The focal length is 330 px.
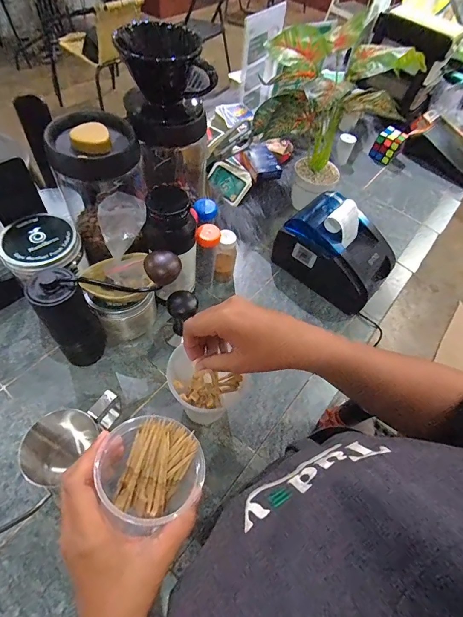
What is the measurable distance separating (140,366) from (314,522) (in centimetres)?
32.0

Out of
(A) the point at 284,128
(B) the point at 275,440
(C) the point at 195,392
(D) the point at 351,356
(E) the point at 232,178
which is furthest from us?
(E) the point at 232,178

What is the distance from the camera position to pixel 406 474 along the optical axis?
0.212 meters

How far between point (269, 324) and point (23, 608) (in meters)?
0.362

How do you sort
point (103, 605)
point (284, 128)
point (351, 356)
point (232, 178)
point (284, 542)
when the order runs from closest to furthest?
point (284, 542) < point (103, 605) < point (351, 356) < point (284, 128) < point (232, 178)

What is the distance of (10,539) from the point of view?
343 millimetres

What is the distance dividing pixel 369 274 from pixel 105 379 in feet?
1.374

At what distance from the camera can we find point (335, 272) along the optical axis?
508 mm

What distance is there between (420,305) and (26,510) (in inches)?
74.47

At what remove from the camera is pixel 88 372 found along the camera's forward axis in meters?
0.447

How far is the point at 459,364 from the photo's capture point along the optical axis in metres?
0.879

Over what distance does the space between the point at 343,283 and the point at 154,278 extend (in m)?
0.303

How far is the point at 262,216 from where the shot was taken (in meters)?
0.632

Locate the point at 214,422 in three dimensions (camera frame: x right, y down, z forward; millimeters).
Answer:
(-23, 149, 431)

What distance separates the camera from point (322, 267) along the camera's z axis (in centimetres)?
52.0

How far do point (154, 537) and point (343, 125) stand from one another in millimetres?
917

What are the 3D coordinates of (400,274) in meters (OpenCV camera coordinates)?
(0.313, -0.064, 0.612)

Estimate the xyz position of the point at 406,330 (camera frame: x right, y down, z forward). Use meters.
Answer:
(0.854, 0.107, 1.610)

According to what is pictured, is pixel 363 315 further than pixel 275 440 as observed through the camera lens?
Yes

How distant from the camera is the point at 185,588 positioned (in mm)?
240

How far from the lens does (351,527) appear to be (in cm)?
19.3

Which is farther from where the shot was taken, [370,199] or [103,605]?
[370,199]

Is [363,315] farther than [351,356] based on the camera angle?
Yes
